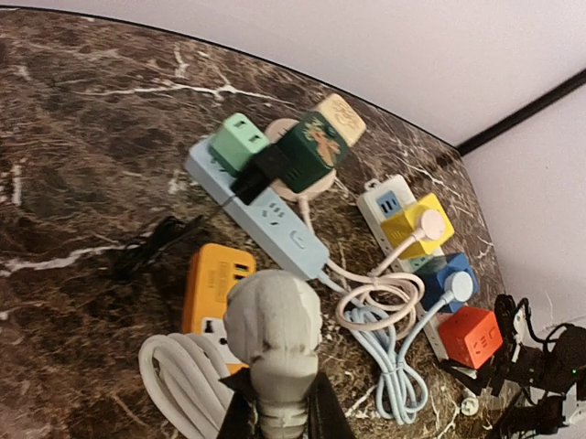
the white plug at (274,320) depth value - 8.6 cm
how much farther the spot at pixel (228,60) is than the spot at pixel (240,185) - 12.4 cm
the orange power strip at (214,283) distance to camera - 23.9 cm
range to the spot at pixel (39,395) - 15.4 cm
depth at the spot at pixel (313,67) - 50.6 cm
camera depth of the spot at pixel (363,171) - 47.2 cm
dist the orange power strip at (214,283) to the white plug at (274,320) - 16.4 cm
